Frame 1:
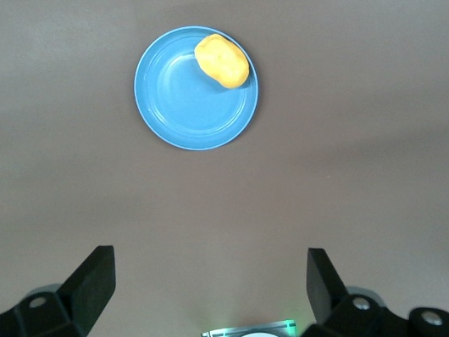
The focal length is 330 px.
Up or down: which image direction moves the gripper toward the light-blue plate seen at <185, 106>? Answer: up
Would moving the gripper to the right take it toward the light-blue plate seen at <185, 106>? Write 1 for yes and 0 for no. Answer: 0
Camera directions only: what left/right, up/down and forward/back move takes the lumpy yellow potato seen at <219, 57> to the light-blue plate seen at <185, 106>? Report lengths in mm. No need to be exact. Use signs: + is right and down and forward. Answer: (-60, 67, 69)
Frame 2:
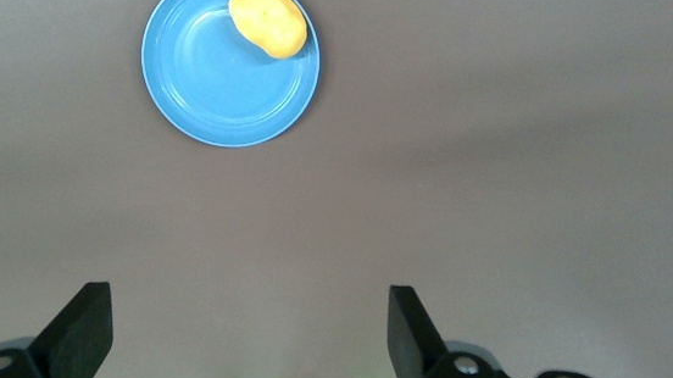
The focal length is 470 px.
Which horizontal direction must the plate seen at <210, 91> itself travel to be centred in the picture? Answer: right
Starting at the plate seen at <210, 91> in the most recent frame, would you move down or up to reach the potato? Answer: up
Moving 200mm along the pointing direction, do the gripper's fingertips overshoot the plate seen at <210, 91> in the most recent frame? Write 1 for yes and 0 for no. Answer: 0
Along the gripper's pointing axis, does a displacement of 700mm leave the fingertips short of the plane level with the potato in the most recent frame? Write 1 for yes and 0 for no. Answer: 0
